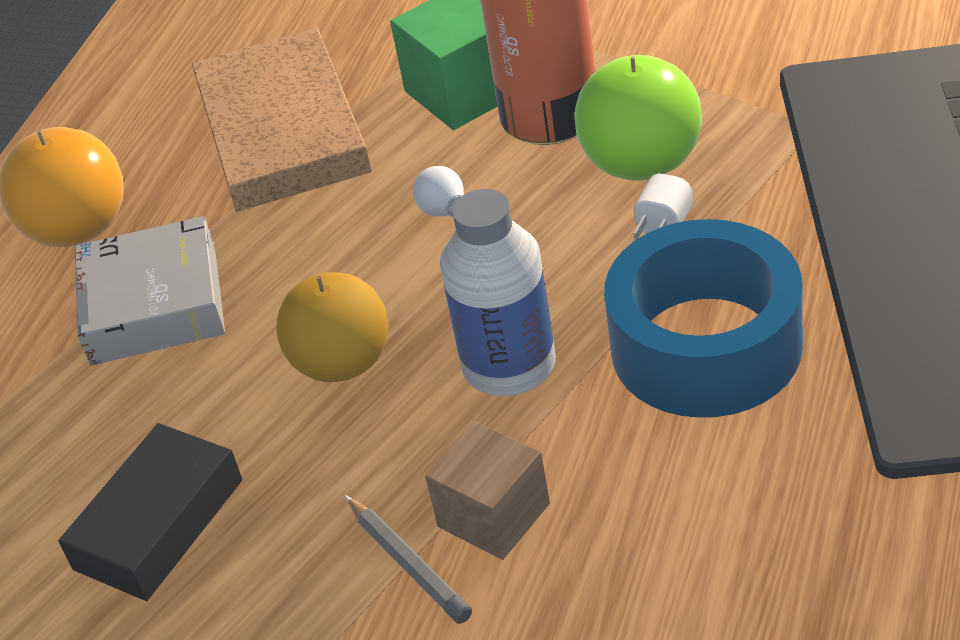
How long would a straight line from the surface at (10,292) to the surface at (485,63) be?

Roughly 0.337 metres.

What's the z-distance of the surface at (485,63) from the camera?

Roughly 1.117 metres.

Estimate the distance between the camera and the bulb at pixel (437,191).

Roughly 1.052 metres.

